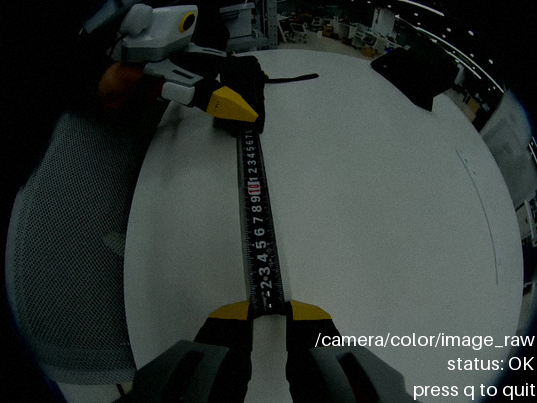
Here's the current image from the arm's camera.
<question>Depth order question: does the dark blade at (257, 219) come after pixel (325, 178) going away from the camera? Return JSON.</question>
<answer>{"value": false}</answer>
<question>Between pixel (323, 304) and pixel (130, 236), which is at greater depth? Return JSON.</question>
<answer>{"value": "pixel (130, 236)"}</answer>
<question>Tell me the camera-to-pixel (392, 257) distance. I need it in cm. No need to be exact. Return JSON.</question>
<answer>{"value_cm": 13}</answer>
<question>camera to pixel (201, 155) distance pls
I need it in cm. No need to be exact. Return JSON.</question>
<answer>{"value_cm": 19}</answer>
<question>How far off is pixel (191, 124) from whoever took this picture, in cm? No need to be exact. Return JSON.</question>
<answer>{"value_cm": 21}</answer>
